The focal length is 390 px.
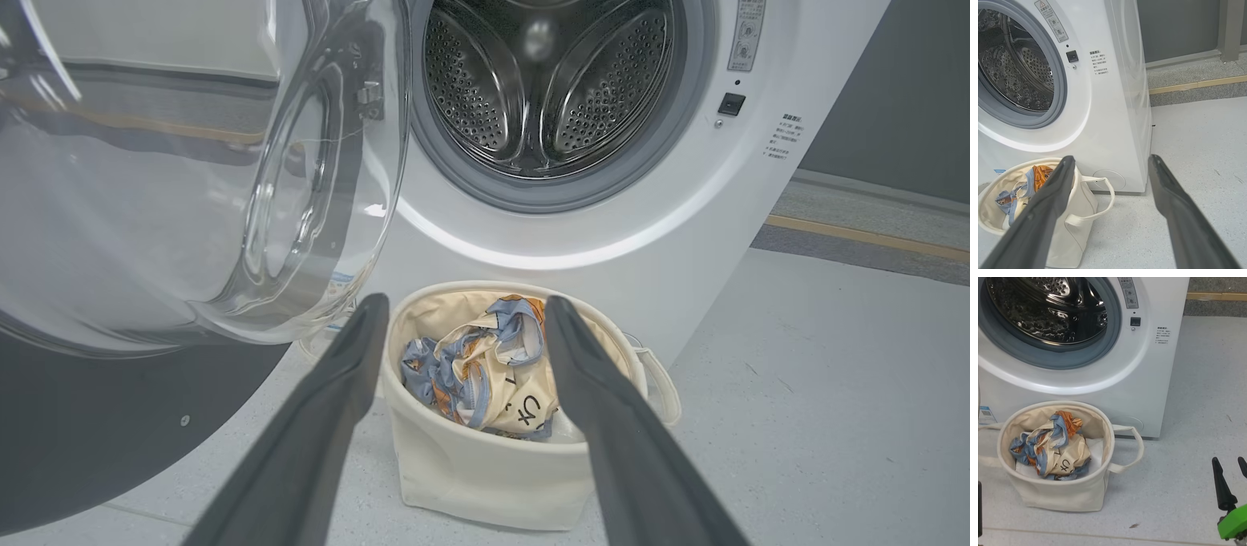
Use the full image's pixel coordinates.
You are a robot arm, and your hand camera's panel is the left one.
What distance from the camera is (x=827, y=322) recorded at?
0.902 meters

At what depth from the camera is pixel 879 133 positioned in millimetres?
1229

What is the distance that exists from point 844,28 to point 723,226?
8.91 inches

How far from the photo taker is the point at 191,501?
1.590 ft

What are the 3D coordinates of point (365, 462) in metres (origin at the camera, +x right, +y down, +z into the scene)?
(-0.170, 0.267, 0.553)

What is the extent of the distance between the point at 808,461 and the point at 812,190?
95.0cm

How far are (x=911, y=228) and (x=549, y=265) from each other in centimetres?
130.9

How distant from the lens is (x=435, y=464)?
45.1 centimetres

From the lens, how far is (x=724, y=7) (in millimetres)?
359

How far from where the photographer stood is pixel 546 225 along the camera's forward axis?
53.3cm

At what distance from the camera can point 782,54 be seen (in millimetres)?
370

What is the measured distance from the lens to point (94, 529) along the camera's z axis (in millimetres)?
445

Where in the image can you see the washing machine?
[689,223]

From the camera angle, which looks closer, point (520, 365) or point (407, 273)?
point (520, 365)

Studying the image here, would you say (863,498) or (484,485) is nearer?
(484,485)

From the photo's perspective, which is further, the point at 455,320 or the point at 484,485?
the point at 455,320

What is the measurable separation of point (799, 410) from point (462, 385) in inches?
25.56

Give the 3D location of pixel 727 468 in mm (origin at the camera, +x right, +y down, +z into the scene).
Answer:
(370, 299, 602)

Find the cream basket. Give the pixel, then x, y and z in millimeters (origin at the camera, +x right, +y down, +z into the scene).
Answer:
(464, 472), at (-24, 223, 441)
